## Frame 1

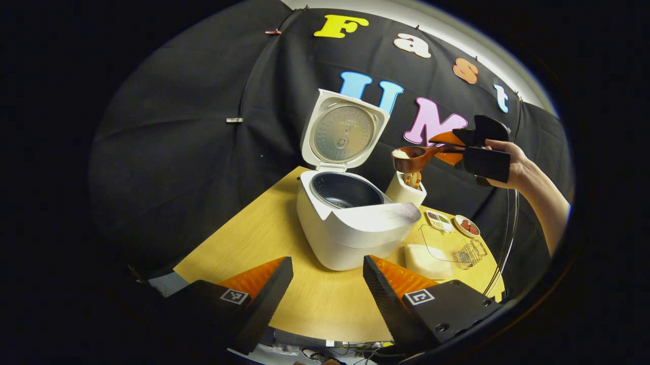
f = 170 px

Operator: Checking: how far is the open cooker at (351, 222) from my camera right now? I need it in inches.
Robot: Approximately 9.8 inches.
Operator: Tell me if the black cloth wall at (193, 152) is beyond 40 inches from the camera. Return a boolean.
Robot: False
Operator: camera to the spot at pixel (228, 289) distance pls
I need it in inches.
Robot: Approximately 2.7 inches.
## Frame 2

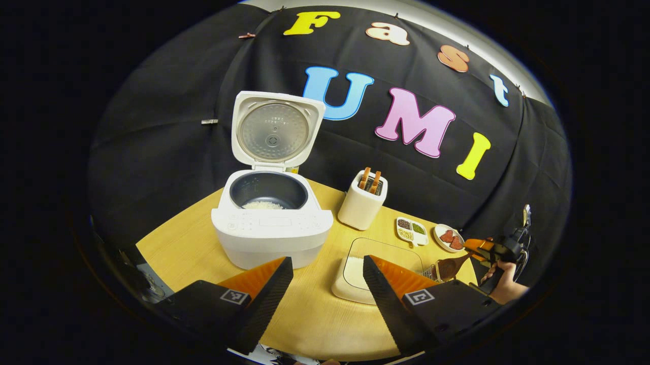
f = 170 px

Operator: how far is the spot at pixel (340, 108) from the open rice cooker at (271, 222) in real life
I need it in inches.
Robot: Approximately 25.3 inches.
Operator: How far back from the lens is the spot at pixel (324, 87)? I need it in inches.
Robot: Approximately 24.7 inches.
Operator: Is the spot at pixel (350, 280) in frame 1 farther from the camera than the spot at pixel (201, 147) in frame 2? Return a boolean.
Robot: False
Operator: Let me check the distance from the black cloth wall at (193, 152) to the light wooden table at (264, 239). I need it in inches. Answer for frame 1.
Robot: Approximately 23.0 inches.
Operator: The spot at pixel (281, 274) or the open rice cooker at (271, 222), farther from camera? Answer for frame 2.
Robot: The open rice cooker at (271, 222).
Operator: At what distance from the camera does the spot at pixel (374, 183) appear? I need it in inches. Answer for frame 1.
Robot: Approximately 33.2 inches.
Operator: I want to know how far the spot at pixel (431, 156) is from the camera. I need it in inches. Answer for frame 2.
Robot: Approximately 25.3 inches.
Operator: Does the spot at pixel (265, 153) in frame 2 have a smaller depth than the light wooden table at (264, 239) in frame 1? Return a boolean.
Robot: False
